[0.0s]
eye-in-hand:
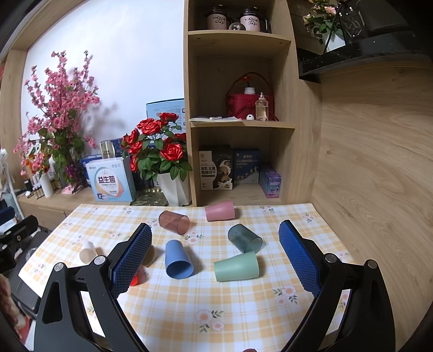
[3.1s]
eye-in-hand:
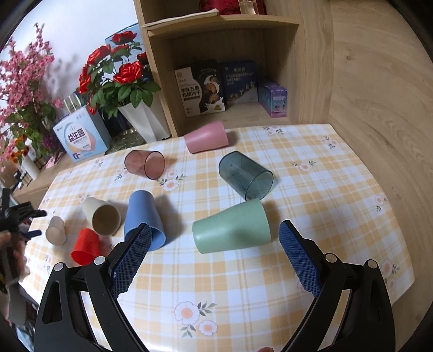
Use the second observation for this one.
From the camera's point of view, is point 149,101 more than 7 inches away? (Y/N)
Y.

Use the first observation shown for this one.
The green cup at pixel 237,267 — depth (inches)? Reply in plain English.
Looks like 14.1 inches.

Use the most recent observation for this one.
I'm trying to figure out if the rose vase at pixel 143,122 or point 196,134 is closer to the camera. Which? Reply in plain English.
That's point 196,134.

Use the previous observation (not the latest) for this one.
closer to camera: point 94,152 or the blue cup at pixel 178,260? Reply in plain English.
The blue cup at pixel 178,260 is nearer the lens.

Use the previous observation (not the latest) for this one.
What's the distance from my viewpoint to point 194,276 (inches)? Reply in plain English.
15.5 inches or so.

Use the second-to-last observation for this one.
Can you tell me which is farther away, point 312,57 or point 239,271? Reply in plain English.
I think point 312,57.

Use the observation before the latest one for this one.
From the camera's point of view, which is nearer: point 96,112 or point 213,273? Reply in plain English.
Point 213,273.

